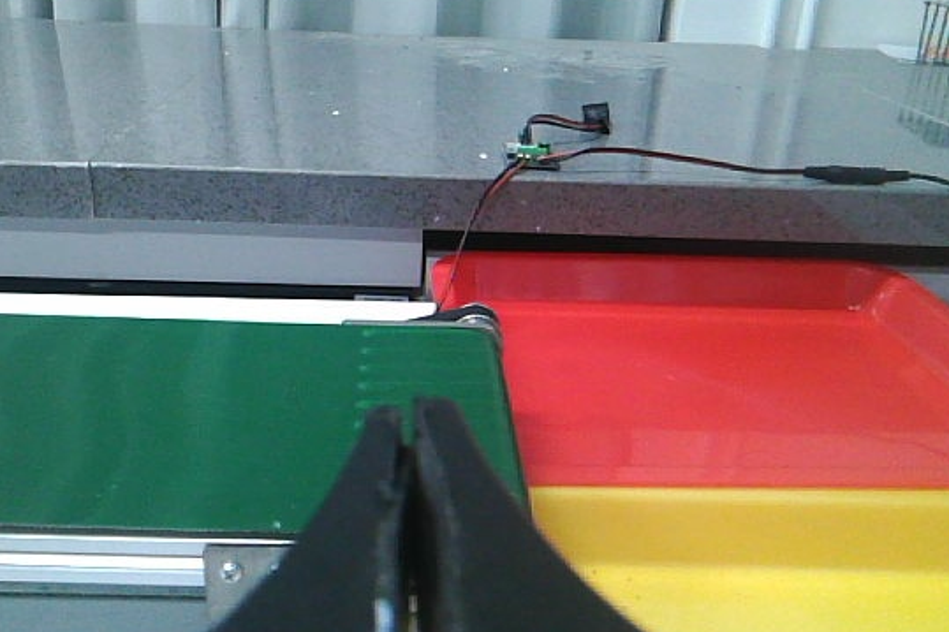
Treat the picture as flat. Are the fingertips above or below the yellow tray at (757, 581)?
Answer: Above.
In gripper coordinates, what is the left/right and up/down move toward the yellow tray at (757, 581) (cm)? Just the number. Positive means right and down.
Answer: 14.3, 19.3
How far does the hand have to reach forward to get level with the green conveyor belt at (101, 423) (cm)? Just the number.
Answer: 19.7
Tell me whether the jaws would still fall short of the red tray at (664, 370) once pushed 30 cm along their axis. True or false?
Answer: True.
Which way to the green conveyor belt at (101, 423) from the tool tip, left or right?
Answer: left
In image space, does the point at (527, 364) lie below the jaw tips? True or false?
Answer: False.
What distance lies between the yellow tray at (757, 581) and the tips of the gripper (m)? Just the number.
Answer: 0.309
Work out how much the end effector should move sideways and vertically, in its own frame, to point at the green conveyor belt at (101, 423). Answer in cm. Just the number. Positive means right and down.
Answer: -12.4, 12.0
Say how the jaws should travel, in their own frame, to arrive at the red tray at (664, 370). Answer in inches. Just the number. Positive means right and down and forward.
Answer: 6.0, 7.5, 14.5
